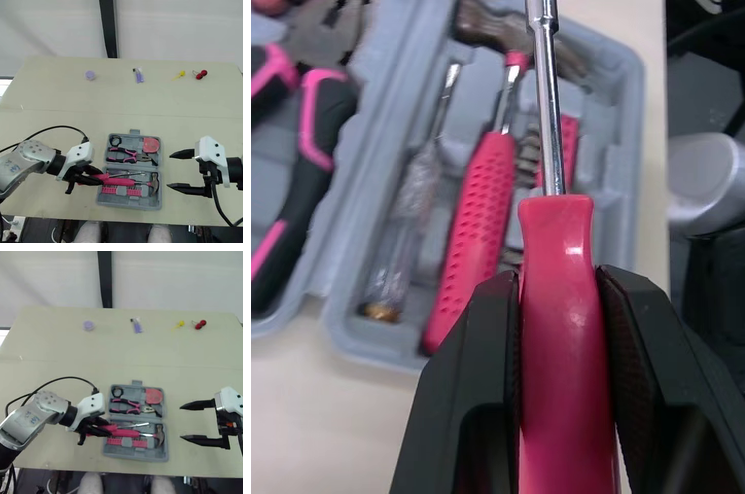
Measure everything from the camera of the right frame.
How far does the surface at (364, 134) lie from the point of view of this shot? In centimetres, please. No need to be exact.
18

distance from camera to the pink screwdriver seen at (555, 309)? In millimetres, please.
84

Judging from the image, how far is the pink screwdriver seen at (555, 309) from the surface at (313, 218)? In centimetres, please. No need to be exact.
12

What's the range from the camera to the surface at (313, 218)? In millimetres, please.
165

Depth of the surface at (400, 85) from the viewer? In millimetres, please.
189

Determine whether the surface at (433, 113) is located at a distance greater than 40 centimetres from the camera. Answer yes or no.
No

